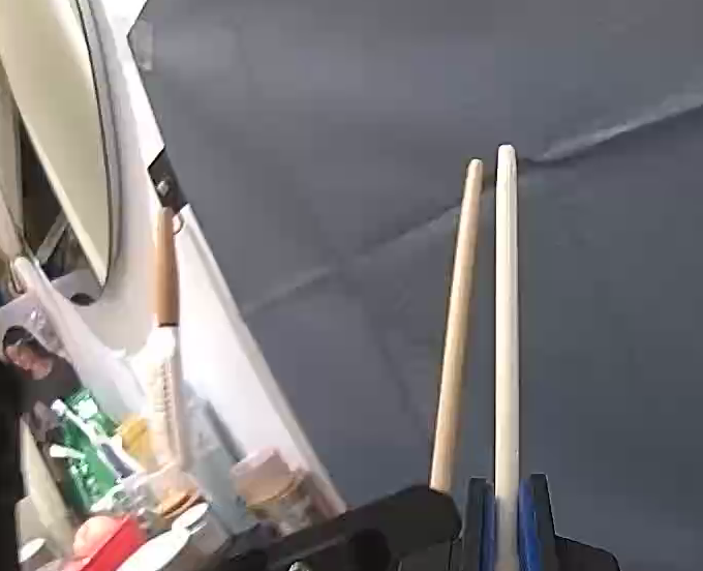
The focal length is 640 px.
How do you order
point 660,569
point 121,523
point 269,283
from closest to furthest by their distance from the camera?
point 660,569 < point 269,283 < point 121,523

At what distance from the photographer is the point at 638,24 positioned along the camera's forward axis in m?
0.23

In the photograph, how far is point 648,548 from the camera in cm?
33.8

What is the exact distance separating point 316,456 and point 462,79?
41.5 cm

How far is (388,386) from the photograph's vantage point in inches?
18.42

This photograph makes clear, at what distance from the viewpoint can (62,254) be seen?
98.5 centimetres

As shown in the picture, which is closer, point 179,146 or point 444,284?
point 444,284

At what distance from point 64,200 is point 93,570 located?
1.615ft

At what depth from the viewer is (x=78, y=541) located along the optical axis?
2.113 feet

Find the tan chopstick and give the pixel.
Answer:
(456, 325)

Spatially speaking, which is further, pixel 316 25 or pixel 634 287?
pixel 316 25

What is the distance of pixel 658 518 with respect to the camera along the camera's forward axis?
12.74 inches

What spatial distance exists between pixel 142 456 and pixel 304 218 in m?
0.54

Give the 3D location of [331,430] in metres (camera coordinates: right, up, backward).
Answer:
(-0.020, -0.130, -0.566)

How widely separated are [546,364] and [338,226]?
17.3 cm

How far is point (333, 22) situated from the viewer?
36.6 cm

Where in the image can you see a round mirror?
[51, 97]

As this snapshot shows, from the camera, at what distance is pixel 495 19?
0.28 metres

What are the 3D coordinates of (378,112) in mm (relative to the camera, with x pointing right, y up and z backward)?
(13, 102, -365)

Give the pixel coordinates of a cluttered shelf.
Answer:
[133,480]
